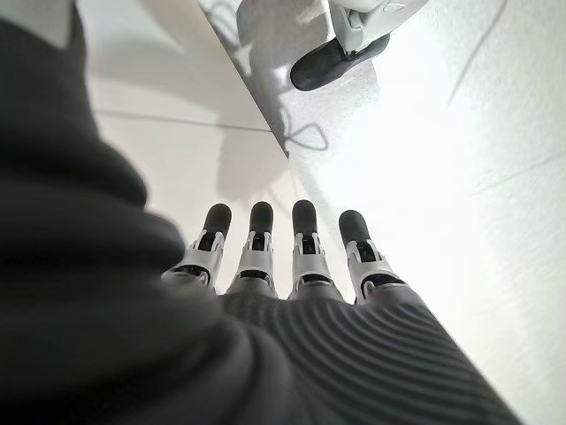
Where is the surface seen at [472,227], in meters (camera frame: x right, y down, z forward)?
(0.408, 0.028, 0.508)

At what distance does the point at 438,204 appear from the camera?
0.515 meters

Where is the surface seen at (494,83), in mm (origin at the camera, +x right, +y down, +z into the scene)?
(407, -225, 454)

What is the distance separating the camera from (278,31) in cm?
52.8

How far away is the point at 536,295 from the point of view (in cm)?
48.5

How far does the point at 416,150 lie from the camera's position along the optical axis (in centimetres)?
50.7

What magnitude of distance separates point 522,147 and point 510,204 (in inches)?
4.07

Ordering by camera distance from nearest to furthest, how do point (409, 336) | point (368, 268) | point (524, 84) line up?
1. point (409, 336)
2. point (368, 268)
3. point (524, 84)

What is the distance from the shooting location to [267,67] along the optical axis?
548 mm

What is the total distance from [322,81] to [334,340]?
528 millimetres

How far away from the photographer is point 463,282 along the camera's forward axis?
524 millimetres

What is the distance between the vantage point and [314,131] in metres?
0.546

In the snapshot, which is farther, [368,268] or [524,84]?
[524,84]

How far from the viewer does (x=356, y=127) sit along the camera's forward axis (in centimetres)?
52.5

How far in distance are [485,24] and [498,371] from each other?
0.655 meters

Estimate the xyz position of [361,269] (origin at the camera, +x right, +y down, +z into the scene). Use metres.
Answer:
(0.036, 0.020, 0.094)

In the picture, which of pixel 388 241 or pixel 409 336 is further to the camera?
pixel 388 241

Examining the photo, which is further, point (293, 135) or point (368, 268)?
point (293, 135)

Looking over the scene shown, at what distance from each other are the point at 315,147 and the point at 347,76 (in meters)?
0.142

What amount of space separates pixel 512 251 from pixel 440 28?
16.69 inches

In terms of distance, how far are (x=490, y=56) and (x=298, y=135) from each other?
34.8 cm

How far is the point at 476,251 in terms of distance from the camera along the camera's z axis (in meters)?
0.511

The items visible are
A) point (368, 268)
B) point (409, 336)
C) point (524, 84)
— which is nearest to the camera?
point (409, 336)
